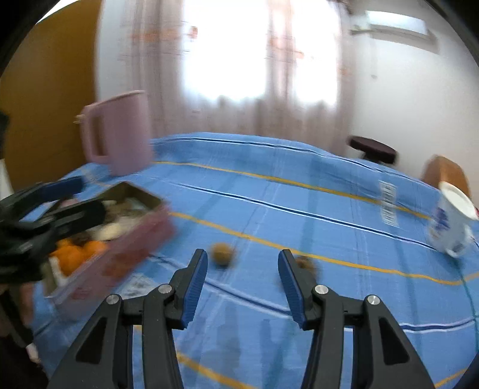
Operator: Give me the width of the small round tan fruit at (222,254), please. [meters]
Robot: Around 0.026m
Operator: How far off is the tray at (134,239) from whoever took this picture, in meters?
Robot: Around 0.178m
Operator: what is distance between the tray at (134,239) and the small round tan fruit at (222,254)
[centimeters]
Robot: Around 10.0cm
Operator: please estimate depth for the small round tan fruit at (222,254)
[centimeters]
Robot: Around 18.7cm
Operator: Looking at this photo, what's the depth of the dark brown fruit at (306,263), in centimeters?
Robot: Around 16.8cm
